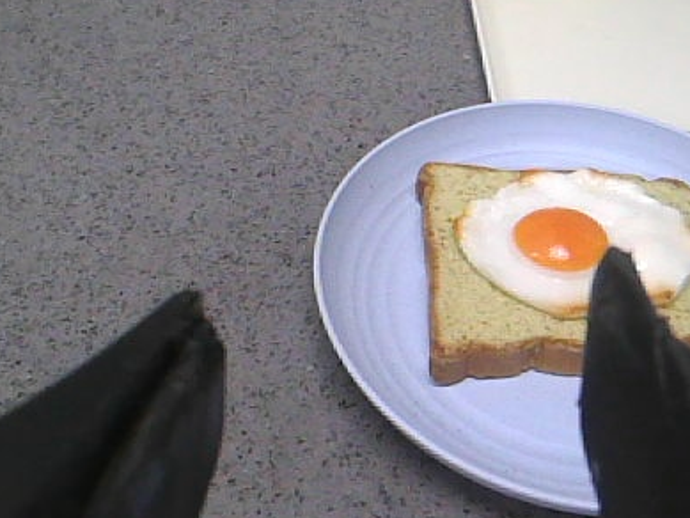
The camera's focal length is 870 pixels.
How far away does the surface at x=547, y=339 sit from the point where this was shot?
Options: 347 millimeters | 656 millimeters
347 millimeters
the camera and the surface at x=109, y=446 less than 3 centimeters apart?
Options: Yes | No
No
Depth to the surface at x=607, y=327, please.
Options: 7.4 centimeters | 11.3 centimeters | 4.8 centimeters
11.3 centimeters
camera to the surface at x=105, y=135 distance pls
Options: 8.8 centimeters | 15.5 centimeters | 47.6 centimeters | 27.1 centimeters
47.6 centimeters
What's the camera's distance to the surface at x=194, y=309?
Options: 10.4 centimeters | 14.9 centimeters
10.4 centimeters
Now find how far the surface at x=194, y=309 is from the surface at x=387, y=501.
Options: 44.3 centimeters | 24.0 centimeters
24.0 centimeters
